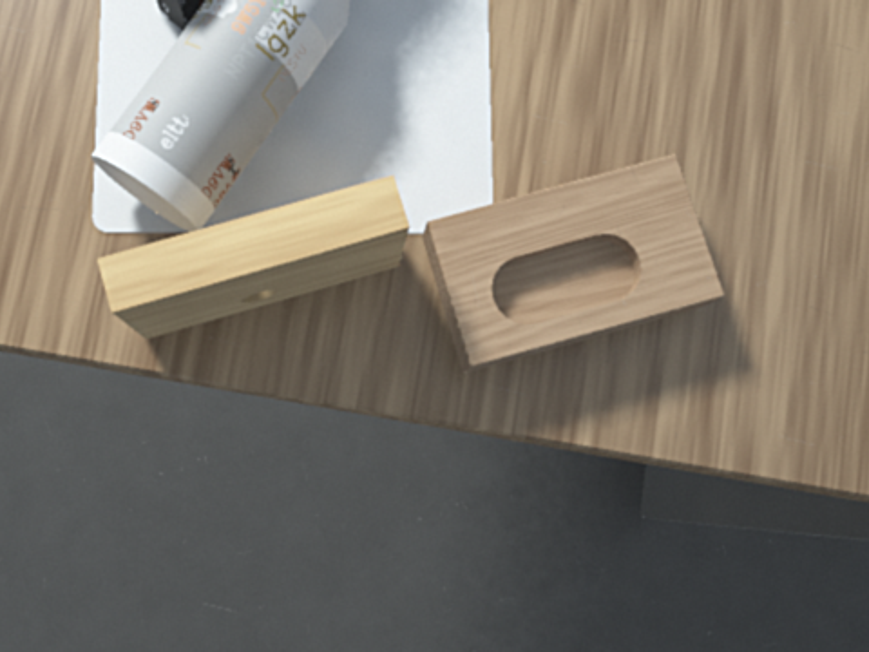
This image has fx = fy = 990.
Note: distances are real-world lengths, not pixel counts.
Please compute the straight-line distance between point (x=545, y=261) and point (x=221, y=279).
18 centimetres
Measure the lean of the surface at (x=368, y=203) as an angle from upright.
90 deg
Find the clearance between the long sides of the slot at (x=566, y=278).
4 centimetres
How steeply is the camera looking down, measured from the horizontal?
79 deg
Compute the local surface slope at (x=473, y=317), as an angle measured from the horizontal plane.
0 deg
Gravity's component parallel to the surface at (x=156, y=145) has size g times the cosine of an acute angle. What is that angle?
89 deg
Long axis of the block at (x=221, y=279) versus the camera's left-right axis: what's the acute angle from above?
17 deg
